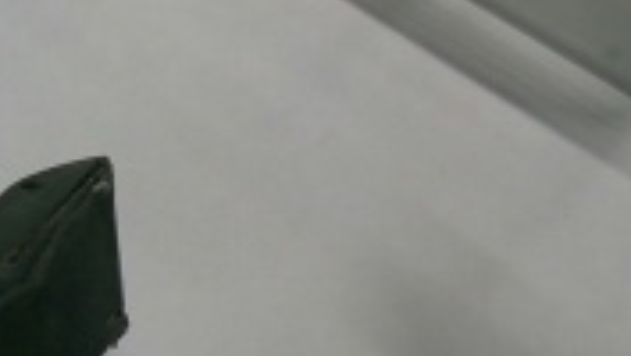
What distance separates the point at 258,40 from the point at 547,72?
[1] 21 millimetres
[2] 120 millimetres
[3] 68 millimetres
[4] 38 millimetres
[3] 68 millimetres

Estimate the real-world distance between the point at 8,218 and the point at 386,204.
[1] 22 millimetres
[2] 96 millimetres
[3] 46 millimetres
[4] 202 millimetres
[2] 96 millimetres

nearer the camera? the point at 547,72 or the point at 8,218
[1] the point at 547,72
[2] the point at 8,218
[2] the point at 8,218

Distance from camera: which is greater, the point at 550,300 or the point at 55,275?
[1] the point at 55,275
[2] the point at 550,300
[2] the point at 550,300

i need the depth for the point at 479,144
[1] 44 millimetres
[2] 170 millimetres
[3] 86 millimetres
[2] 170 millimetres

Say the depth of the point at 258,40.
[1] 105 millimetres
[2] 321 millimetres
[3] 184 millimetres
[3] 184 millimetres

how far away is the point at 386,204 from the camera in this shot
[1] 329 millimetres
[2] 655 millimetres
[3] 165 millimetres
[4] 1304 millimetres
[3] 165 millimetres

